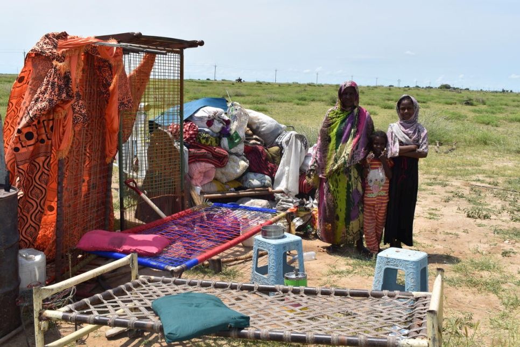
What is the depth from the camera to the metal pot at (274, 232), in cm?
410.2
